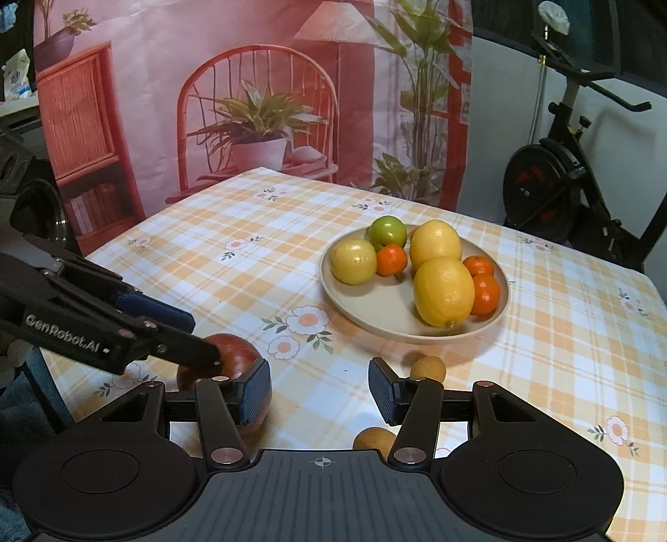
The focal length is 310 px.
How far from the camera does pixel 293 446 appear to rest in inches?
7.35

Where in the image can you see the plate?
(375, 321)

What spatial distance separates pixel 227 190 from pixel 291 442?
512mm

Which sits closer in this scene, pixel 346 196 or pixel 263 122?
pixel 346 196

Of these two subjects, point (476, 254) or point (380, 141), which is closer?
point (476, 254)

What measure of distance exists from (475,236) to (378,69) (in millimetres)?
581

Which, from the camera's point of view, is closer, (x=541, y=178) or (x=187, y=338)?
(x=187, y=338)

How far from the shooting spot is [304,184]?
580 millimetres

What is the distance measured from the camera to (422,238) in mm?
297

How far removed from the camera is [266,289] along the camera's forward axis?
321mm

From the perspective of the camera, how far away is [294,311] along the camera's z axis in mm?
293

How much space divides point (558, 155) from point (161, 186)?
137.0 cm

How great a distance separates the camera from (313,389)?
224mm

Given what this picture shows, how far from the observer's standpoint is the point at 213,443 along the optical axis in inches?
2.37

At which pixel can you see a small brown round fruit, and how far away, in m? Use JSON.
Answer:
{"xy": [427, 367], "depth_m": 0.208}

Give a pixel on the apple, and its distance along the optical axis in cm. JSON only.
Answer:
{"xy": [239, 354], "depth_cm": 17.8}

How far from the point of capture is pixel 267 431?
19.7 centimetres

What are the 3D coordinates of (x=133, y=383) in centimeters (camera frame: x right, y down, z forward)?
(-16.0, 7.9, 22.6)

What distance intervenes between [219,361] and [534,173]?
1412mm

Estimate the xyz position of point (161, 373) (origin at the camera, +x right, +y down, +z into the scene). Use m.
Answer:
(-0.135, 0.070, 0.236)
